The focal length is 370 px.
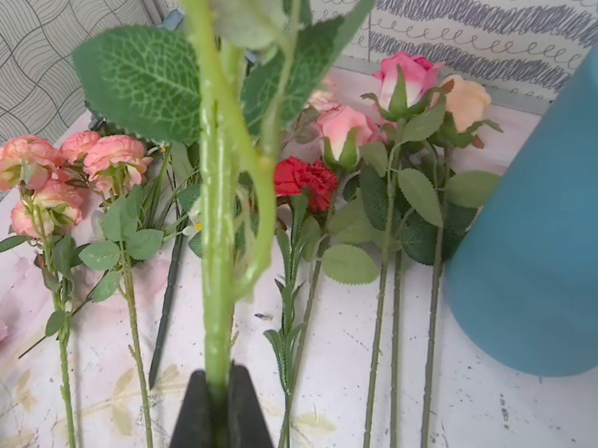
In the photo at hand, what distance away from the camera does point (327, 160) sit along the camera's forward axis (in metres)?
0.382

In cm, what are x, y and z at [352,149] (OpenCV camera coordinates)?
(4.7, -6.8, 37.4)

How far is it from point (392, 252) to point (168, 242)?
0.222m

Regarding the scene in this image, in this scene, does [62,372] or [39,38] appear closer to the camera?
[62,372]

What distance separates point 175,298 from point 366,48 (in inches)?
14.46

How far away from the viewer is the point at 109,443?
313mm

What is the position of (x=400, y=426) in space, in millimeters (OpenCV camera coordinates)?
(66, 131, 308)

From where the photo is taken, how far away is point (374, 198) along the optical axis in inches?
13.51

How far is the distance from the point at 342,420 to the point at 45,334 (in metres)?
0.277

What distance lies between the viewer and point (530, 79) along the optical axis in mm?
431

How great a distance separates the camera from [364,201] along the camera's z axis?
1.122 feet

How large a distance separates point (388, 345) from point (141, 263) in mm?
245

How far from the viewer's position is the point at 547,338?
0.260 meters

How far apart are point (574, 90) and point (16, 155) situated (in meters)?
0.445

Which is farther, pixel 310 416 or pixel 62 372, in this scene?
pixel 62 372

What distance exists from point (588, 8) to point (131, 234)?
0.444 m

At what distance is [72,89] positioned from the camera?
0.535 m

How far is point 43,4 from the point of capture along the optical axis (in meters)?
0.443

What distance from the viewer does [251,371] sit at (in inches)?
13.02

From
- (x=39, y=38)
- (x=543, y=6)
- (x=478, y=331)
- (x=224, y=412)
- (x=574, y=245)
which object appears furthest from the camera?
(x=39, y=38)

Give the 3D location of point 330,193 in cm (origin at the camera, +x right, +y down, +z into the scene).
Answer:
(2.5, -2.8, 36.4)

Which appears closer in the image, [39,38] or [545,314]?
[545,314]

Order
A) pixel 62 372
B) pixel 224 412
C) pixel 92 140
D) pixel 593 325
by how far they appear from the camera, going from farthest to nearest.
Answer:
pixel 92 140
pixel 62 372
pixel 593 325
pixel 224 412
